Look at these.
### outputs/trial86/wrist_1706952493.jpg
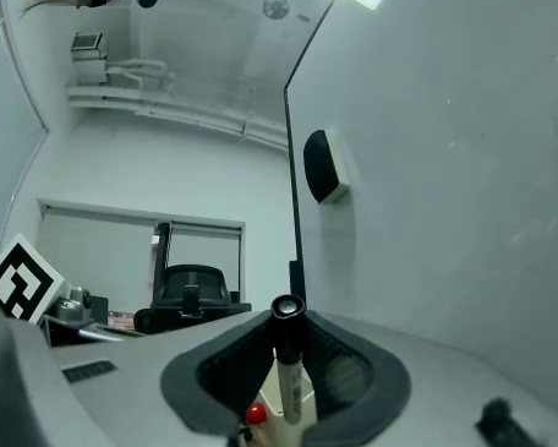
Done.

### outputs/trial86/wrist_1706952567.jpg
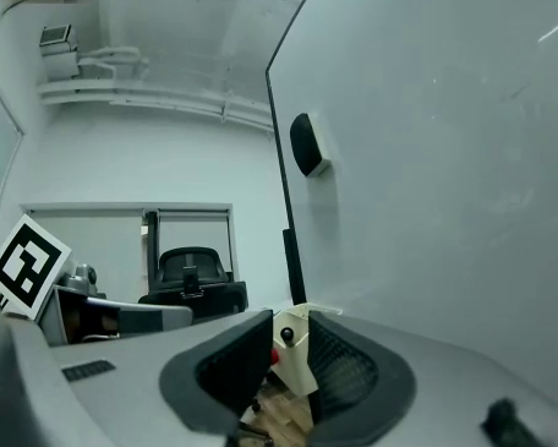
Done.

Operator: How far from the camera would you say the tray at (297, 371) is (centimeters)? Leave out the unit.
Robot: 20.8
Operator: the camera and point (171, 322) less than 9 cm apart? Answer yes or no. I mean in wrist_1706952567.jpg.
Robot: No
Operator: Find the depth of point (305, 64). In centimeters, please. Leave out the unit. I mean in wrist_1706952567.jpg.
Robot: 32.8
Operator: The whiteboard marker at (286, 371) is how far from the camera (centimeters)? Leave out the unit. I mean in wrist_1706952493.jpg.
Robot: 10.4
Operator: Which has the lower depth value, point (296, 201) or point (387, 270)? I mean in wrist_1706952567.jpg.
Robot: point (387, 270)
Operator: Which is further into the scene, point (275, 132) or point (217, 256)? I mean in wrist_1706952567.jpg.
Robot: point (217, 256)
